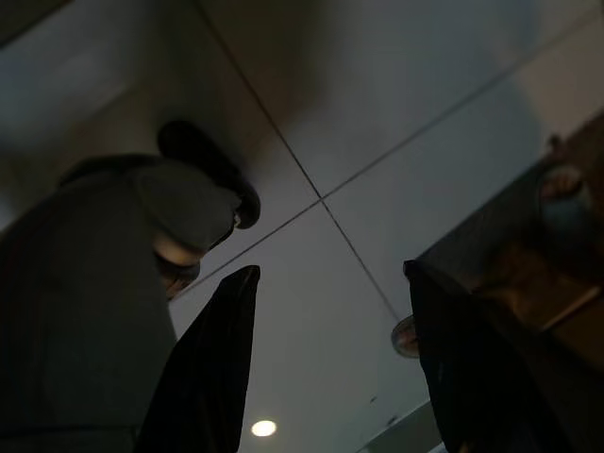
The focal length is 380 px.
Looking at this photo, what's the depth of pixel x=290, y=159?
1: 57.1 centimetres
2: 27.9 centimetres
3: 117.2 centimetres
1
Pixel x=316, y=148 to pixel x=109, y=109, how far?
1: 18.7 centimetres
2: 29.0 centimetres
2
How far is pixel x=289, y=150 to pixel x=218, y=32?
1: 18.4 centimetres
2: 33.4 centimetres
1
